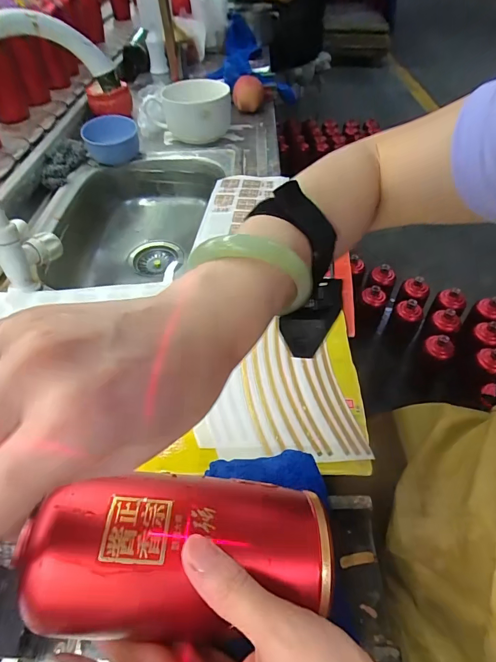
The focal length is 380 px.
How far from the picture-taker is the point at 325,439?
35.8 cm

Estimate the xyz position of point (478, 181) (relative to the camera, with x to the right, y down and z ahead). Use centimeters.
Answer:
(13.8, -8.9, 22.8)

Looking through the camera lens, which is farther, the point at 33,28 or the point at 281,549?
the point at 33,28

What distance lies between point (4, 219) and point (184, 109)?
50.1 cm

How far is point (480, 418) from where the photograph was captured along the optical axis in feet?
1.409

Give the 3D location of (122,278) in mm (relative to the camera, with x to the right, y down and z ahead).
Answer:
(-224, -93, 677)

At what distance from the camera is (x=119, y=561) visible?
0.188 metres

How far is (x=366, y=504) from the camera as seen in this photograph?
0.294 m

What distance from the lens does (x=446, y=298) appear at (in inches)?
44.64

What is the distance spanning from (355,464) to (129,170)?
0.764 meters

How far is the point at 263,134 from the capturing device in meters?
0.908

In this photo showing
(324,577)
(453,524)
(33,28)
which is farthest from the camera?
(33,28)

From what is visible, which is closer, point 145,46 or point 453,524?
point 453,524

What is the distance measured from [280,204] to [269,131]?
2.597 feet

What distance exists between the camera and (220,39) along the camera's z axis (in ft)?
4.306

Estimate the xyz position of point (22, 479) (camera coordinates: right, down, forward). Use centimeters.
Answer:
(-6.8, 4.5, 11.4)

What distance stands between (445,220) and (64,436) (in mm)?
283

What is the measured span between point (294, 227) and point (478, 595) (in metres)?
0.263

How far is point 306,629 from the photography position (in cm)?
16.1

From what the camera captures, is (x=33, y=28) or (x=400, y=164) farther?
(x=33, y=28)

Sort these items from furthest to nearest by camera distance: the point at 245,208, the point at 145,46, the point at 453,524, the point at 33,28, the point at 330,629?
the point at 145,46, the point at 245,208, the point at 33,28, the point at 453,524, the point at 330,629

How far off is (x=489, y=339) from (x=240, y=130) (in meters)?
0.860

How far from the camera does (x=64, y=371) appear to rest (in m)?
0.123
